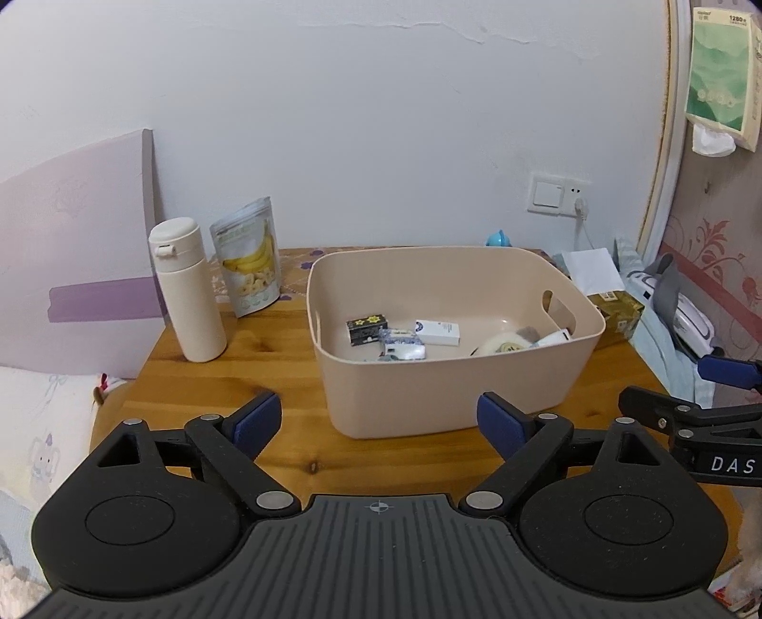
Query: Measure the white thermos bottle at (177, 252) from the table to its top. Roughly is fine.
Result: It's 0.18 metres tall.
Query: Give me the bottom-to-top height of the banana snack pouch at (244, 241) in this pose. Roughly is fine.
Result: Its top is 0.14 metres up.
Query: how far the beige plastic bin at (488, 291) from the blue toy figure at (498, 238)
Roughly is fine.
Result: Around 0.21 metres, point to point.
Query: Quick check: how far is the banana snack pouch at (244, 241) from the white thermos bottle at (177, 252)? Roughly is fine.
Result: Just about 0.15 metres.
